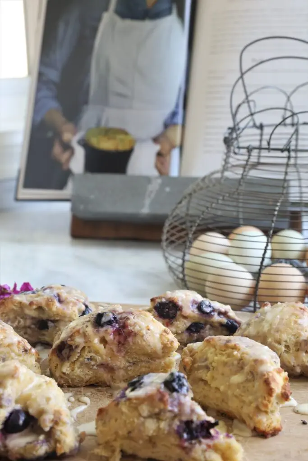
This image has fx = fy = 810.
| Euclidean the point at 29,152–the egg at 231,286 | 46.8 centimeters. |
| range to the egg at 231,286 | 75.5 centimeters. |
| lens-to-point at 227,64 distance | 107.5 centimeters. |
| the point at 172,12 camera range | 110.1 centimeters. |
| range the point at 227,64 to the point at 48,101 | 25.1 centimeters. |
